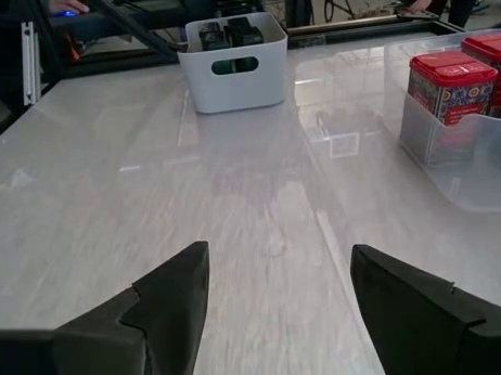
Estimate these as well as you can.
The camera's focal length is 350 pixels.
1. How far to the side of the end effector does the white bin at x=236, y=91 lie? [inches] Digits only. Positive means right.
-1.1
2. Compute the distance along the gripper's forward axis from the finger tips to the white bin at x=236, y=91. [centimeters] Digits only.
39.2
